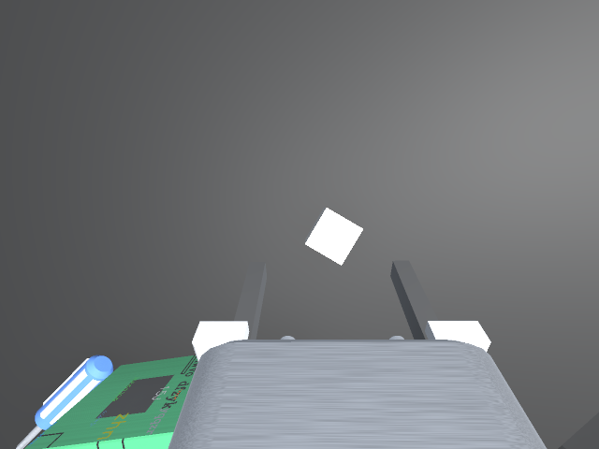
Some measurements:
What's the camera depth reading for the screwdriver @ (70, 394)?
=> Roughly 0.199 m.
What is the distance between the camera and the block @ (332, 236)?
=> Roughly 0.181 m.
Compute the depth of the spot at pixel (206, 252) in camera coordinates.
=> Roughly 0.210 m.
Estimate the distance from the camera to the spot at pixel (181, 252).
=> Roughly 0.211 m.
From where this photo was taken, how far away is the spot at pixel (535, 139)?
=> Roughly 0.200 m.
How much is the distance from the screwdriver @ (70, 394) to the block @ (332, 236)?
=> Roughly 0.207 m.
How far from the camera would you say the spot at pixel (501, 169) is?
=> Roughly 0.202 m.
